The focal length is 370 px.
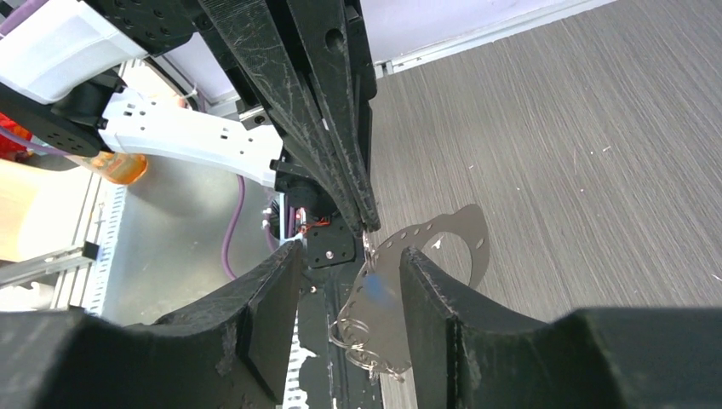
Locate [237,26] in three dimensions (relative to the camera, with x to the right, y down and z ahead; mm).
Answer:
(-44, -68, 136)

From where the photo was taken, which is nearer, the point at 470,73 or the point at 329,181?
the point at 329,181

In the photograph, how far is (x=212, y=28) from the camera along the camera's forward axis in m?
0.151

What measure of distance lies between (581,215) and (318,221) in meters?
0.342

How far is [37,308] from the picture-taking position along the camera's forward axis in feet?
2.170

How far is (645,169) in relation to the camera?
43.9 centimetres

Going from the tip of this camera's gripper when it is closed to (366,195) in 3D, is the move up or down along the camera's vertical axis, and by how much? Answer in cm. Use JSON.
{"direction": "up", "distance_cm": 2.4}

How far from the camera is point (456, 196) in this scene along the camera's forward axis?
501 millimetres

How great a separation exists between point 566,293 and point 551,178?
14.8cm

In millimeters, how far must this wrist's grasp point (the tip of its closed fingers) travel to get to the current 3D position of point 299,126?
56

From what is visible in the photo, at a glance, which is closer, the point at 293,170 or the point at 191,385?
the point at 191,385

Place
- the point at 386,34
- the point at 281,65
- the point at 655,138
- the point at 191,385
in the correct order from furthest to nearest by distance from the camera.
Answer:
1. the point at 386,34
2. the point at 655,138
3. the point at 281,65
4. the point at 191,385

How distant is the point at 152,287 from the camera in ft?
1.958

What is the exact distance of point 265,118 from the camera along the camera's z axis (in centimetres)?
20.5

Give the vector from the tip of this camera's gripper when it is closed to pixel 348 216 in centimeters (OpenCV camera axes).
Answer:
(0.0, -1.5, 1.5)

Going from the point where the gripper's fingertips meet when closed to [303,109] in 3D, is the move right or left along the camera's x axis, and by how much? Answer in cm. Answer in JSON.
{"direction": "left", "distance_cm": 1.9}

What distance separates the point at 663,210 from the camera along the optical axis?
41.4 cm

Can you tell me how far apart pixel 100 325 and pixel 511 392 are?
0.054 m

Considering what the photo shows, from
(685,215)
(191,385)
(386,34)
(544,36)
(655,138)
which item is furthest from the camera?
(386,34)

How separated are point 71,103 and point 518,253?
1.719 feet

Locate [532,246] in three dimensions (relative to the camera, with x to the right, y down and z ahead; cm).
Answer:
(21.3, 4.5, 44.3)

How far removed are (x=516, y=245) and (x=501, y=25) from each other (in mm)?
399

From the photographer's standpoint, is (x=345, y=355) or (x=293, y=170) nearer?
(x=293, y=170)

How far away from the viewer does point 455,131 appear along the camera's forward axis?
1.789 feet

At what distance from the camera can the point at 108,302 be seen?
614 mm

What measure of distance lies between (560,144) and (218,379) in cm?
52.8

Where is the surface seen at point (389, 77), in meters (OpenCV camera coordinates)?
(0.057, -0.227, 0.632)
